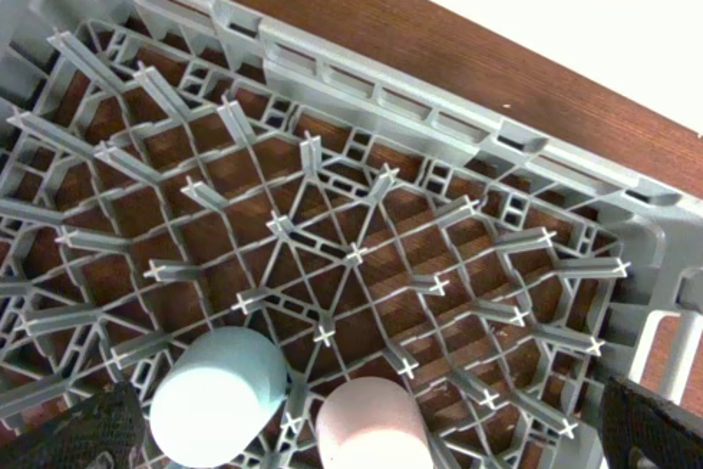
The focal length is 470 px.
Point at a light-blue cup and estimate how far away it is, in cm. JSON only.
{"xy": [221, 390], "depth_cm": 25.0}
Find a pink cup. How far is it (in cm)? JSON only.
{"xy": [375, 452], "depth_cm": 25.4}
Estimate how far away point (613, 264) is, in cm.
31.8
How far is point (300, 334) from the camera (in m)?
0.35
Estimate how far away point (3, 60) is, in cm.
30.3
